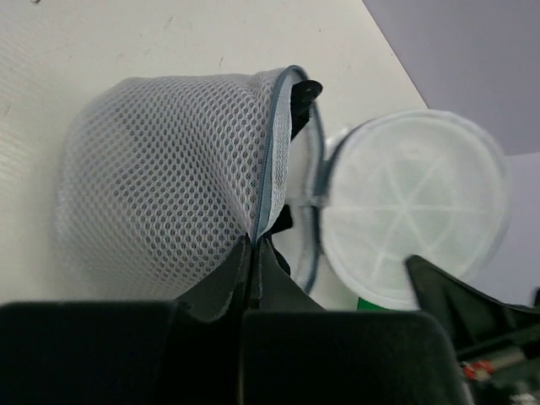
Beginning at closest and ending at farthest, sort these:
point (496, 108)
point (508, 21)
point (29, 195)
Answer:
point (29, 195), point (508, 21), point (496, 108)

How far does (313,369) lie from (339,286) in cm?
48.7

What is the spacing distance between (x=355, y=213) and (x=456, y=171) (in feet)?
0.306

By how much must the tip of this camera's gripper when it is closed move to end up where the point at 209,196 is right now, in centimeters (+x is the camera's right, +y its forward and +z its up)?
(-2.1, 0.3, 2.2)

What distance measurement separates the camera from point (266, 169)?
14.3 centimetres

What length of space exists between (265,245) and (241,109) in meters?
0.065

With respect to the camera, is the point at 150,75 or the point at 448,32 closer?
the point at 150,75

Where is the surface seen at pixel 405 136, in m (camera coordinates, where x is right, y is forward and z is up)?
(0.108, 0.259, 0.054)

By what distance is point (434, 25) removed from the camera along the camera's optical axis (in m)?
0.586

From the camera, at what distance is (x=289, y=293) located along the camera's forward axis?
8.4 cm

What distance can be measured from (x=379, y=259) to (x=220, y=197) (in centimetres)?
17.3

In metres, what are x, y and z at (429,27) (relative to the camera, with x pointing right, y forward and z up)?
(0.290, 0.591, 0.321)

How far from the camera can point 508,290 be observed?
0.740 meters

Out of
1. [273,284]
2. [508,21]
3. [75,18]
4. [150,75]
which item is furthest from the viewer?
[508,21]

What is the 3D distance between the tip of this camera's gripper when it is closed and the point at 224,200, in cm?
2.4

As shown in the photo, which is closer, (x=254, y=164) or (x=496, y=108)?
(x=254, y=164)

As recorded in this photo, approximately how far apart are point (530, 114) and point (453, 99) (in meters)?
0.162

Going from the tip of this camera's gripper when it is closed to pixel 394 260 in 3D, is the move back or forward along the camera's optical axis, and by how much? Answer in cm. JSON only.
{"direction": "forward", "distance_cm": 12.6}

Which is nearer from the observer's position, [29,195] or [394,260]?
[29,195]

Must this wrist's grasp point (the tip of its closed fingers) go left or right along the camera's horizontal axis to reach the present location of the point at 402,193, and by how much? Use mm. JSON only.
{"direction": "right", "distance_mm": 116}

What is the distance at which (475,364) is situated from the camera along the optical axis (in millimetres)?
240

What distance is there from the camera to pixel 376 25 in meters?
0.609

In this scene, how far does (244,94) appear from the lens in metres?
0.157

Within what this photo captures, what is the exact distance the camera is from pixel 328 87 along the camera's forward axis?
494 mm

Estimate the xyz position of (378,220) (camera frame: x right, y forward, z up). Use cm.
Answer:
(9.0, 27.0, -1.3)

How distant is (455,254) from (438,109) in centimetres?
61.1

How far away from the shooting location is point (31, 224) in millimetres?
235
